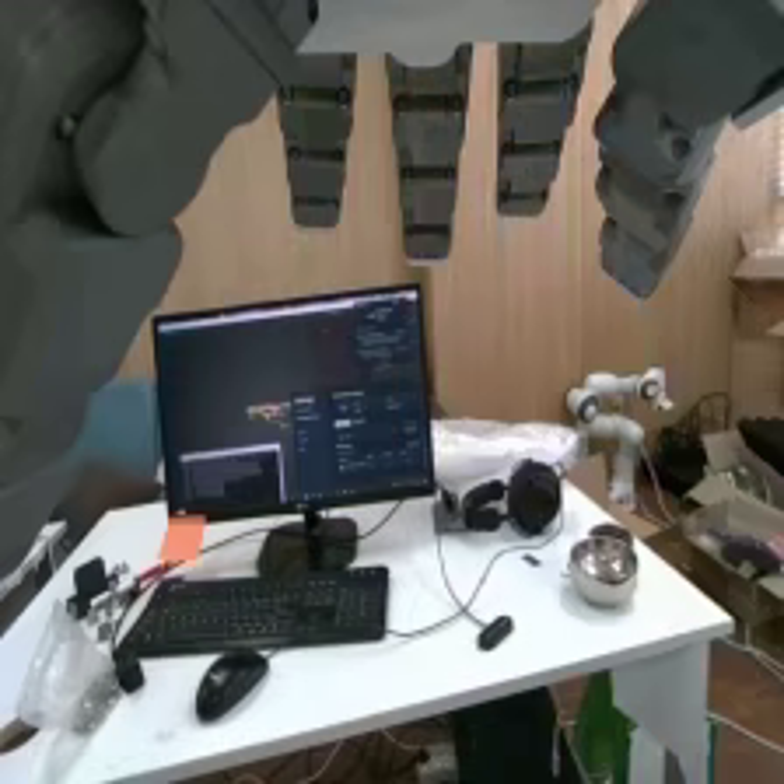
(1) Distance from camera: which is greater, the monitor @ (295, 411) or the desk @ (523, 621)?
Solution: the monitor
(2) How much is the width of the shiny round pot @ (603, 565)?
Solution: approx. 0.101 m
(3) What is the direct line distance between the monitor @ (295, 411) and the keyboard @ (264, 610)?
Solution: approx. 0.289 m
